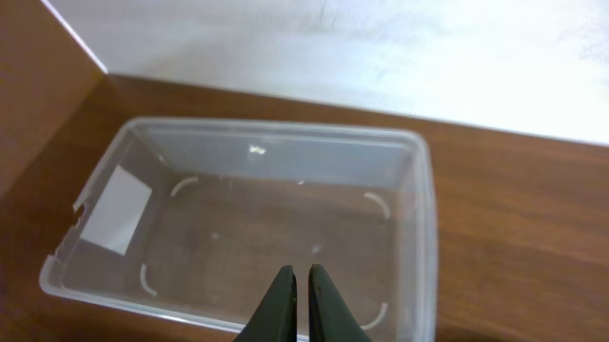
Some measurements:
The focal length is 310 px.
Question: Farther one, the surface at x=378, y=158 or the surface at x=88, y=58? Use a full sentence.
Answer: Out of the surface at x=378, y=158 and the surface at x=88, y=58, the one further from the camera is the surface at x=88, y=58.

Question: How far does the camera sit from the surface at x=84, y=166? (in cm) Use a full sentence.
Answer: Along the camera's viewing axis, the surface at x=84, y=166 is 45.1 centimetres out.

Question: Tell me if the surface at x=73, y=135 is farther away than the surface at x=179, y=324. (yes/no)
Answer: Yes.

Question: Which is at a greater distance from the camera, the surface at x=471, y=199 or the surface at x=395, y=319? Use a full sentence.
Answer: Checking the surface at x=471, y=199 against the surface at x=395, y=319, the farther from the camera turns out to be the surface at x=471, y=199.

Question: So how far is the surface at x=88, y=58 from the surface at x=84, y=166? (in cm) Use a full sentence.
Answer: The vector from the surface at x=88, y=58 to the surface at x=84, y=166 has a length of 20.2 centimetres.

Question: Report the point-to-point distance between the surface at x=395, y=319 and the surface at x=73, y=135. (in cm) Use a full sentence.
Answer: The surface at x=395, y=319 and the surface at x=73, y=135 are 53.4 centimetres apart.

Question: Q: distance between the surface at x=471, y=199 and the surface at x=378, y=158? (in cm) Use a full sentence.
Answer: The 3D distance between the surface at x=471, y=199 and the surface at x=378, y=158 comes to 13.0 centimetres.

